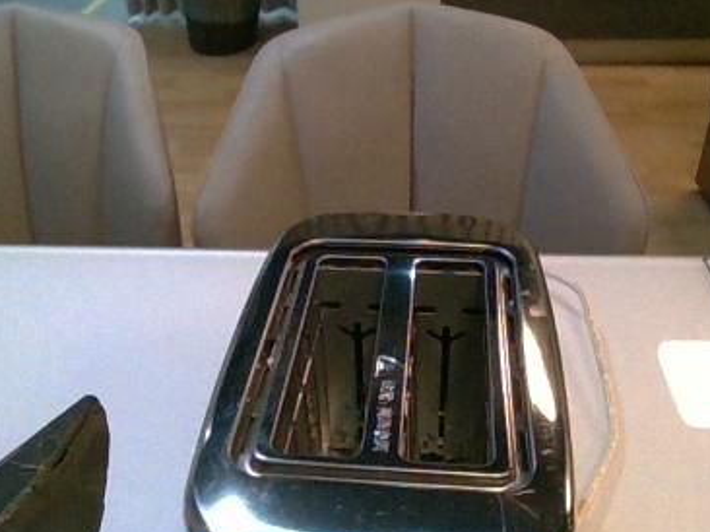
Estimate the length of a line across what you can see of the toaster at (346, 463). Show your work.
True span ≈ 15.2 cm
Edges: (193, 463), (571, 463)
Apparent span = 571 − 193 = 378 px
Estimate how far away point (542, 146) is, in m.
0.890
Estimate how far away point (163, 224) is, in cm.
88.5
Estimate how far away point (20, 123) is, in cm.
98.0
